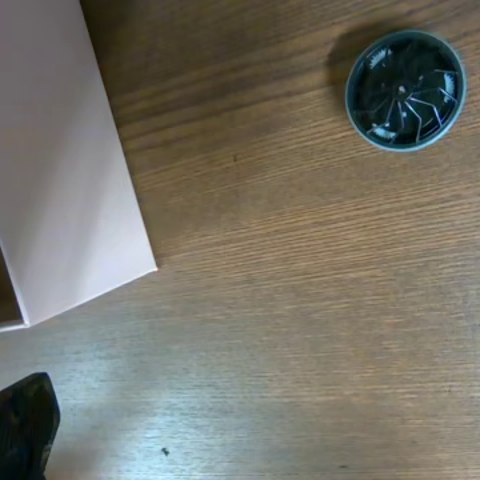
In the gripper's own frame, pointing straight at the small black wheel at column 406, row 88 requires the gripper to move up.
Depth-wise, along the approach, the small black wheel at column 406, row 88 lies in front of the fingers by 13.0 centimeters.
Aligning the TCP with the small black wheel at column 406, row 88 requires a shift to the right.
